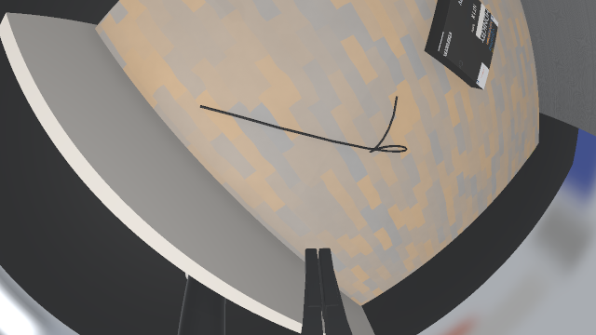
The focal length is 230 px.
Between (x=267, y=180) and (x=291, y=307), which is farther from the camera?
(x=267, y=180)

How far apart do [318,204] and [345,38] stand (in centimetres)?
26.3

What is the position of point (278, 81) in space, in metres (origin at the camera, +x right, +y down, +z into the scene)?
(-0.025, -0.114, 0.286)

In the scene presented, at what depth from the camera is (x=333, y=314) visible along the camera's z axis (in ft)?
0.24

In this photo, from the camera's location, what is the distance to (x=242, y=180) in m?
0.33

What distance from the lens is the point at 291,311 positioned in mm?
256

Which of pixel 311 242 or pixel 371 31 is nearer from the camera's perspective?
pixel 371 31

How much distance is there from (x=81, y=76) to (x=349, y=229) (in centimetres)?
47.1

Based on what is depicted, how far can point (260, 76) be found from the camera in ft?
0.91

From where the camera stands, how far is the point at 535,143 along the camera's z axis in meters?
0.48

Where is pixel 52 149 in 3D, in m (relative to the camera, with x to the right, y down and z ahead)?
(-1.390, -0.103, 0.740)

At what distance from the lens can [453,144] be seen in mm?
389

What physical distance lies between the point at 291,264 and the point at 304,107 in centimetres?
25.8

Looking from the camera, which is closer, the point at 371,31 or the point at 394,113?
the point at 371,31

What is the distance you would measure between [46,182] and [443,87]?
1.92m

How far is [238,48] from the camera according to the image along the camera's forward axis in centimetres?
25.8

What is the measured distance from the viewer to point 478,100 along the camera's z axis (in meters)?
0.36
